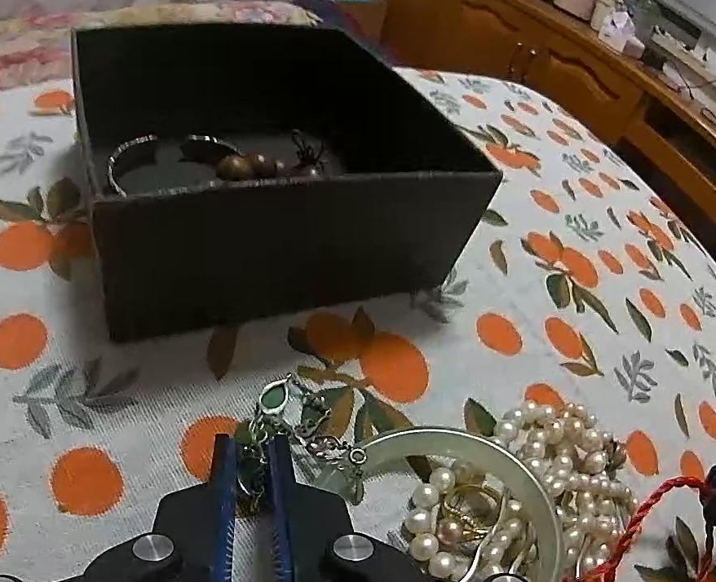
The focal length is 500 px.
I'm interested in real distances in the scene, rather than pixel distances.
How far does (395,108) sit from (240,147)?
2.97 inches

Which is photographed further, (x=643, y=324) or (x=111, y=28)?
(x=643, y=324)

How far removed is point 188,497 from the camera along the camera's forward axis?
0.289 feet

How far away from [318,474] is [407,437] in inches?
1.10

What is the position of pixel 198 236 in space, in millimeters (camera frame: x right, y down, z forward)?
(-40, -14, 122)

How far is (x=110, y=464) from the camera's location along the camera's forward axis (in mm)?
116

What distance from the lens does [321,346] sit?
6.49 inches

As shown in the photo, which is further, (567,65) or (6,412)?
(567,65)

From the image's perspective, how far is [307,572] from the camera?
2.82 inches

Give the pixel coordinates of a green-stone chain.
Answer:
(284, 416)

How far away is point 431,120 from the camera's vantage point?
0.186 metres

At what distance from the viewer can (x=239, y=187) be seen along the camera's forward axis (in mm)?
117

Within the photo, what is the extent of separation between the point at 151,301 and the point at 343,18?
1.443m

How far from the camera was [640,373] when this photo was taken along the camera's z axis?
0.213 meters

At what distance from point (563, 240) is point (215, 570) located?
0.251 metres

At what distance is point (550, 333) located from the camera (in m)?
0.208

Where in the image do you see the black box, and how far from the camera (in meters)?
(294, 253), 0.145 meters

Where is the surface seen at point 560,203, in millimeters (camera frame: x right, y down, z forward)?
(130, -55, 296)

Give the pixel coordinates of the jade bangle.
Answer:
[466,448]

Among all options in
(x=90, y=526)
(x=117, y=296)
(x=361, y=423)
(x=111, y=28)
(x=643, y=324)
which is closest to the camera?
(x=90, y=526)
